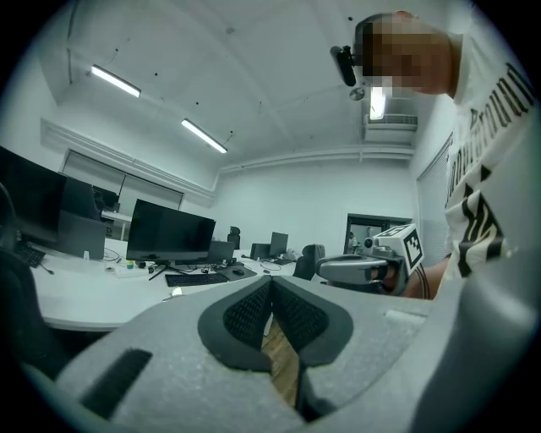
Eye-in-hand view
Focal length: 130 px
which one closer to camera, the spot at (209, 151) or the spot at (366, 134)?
The spot at (366, 134).

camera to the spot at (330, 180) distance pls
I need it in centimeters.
247 centimeters.

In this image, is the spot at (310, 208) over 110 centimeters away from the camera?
Yes.

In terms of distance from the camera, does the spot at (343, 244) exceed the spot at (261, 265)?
Yes.

